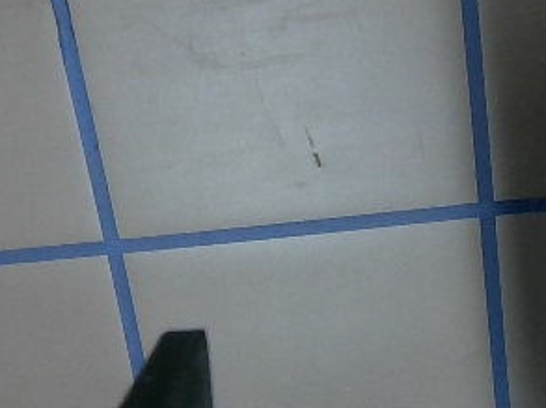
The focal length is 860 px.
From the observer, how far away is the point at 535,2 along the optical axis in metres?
0.480

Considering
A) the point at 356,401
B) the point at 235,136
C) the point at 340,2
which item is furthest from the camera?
the point at 356,401

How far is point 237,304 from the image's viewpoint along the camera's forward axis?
56.4 centimetres

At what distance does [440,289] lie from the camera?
542mm

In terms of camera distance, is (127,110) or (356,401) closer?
(127,110)

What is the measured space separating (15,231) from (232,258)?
0.135 meters

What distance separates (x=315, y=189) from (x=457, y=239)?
9.3cm

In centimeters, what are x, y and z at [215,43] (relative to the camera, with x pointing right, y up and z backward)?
(-3.4, 9.5, -51.4)

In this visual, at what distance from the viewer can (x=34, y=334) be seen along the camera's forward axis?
58.9 cm

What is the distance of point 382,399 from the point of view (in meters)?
0.571

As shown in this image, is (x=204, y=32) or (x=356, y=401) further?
(x=356, y=401)

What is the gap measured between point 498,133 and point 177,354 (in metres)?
0.408

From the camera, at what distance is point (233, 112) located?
1.724 feet

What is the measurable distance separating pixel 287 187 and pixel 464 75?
0.128 metres

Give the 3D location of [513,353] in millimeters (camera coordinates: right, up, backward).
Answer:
(154, -96, -549)

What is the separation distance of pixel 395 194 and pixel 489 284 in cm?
8.3

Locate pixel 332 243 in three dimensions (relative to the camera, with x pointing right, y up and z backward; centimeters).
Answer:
(3.7, -2.4, -54.3)

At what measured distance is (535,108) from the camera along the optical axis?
499mm

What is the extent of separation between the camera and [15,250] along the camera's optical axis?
1.879 ft

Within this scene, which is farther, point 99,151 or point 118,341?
point 118,341

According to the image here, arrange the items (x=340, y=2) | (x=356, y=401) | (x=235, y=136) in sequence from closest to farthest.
1. (x=340, y=2)
2. (x=235, y=136)
3. (x=356, y=401)

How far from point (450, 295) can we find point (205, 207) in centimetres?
16.2

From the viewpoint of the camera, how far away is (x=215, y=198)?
0.544 metres
